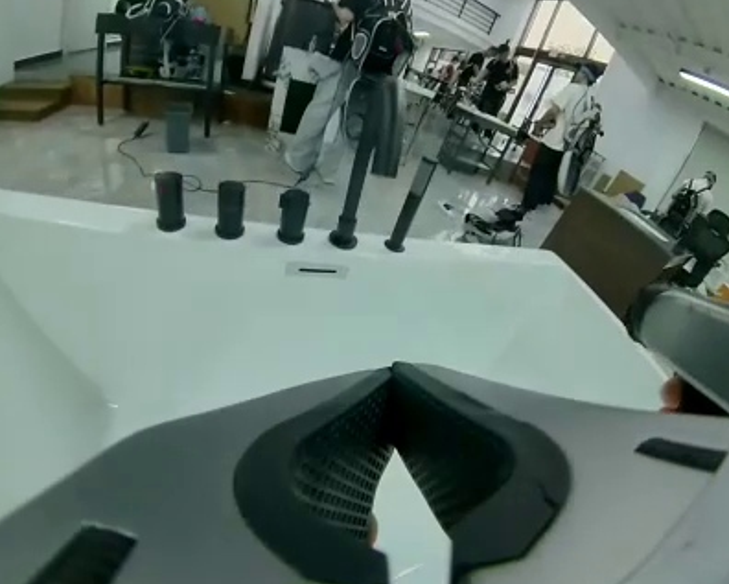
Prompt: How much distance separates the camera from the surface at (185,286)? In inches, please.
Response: The camera is 18.5in from the surface at (185,286).

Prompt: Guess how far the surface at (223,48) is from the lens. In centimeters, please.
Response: Roughly 162.3cm.

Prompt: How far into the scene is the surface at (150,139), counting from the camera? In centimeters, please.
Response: Roughly 158.9cm from the viewpoint.

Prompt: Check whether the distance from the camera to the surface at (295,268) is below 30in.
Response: Yes.

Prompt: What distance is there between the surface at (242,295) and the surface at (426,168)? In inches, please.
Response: I'd say 15.9in.

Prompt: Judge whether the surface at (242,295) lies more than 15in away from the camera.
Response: Yes.

